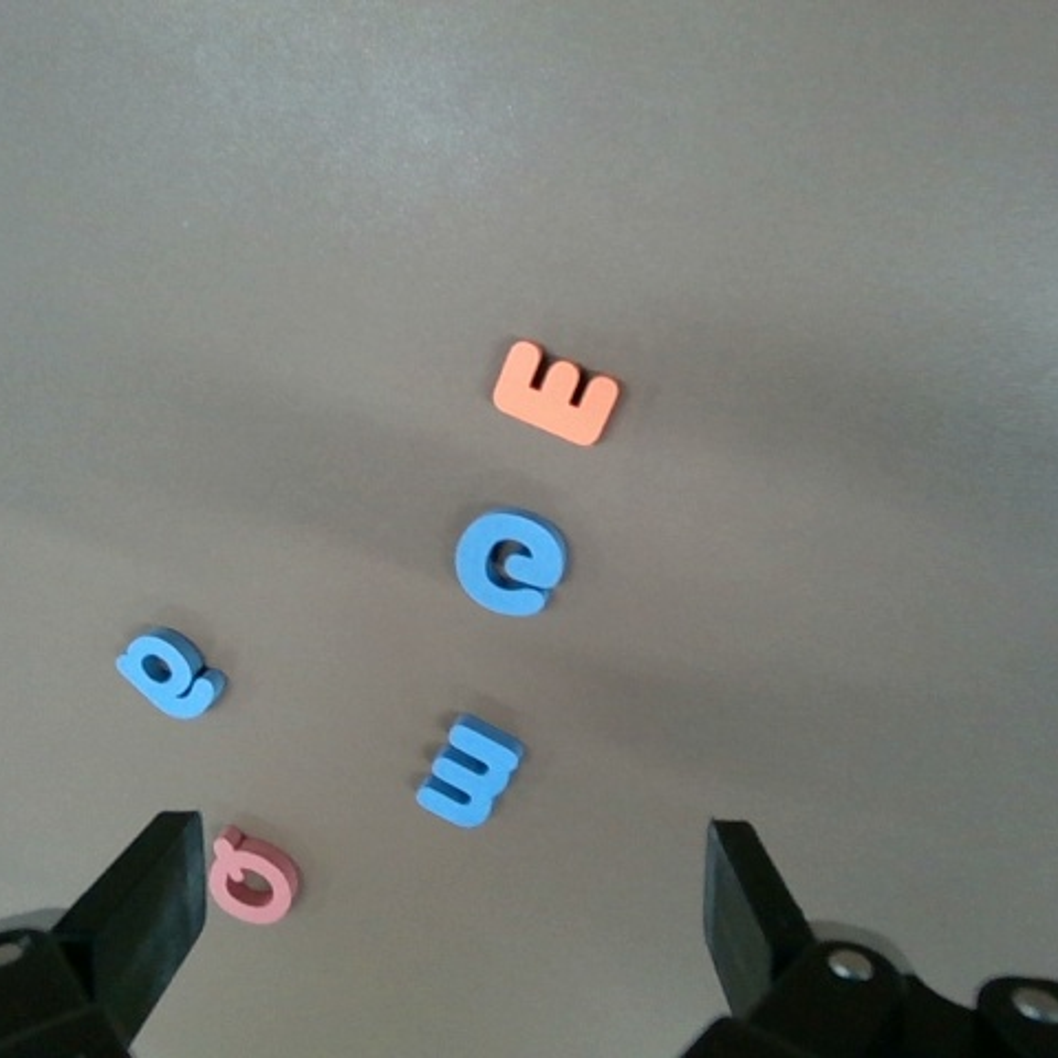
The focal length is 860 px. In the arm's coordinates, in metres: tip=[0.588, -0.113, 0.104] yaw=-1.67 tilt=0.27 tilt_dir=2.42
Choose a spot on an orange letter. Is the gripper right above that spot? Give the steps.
Orange letter: at (549, 402)
Going straight down, the gripper lands at: (530, 631)
Offset right in the picture ≈ 0.008 m
Offset up in the picture ≈ 0.073 m
Picture right, in the arm's axes = (cos(yaw), sin(yaw)) = (cos(-1.67), sin(-1.67)) = (-0.099, -0.995)
Picture up, in the arm's axes = (-sin(yaw), cos(yaw)) = (0.995, -0.099)
Move = offset right × picture right + offset up × picture up = 0.008 × (-0.099, -0.995) + 0.073 × (0.995, -0.099) = (0.072, -0.015) m
New position = tip + move = (0.588, -0.113) + (0.072, -0.015) = (0.660, -0.128) m
Length of the move = √(0.072² + (-0.015)²) = 0.074 m
Lined up (within 0.02 m)? 0.074 ≥ 0.02, so no
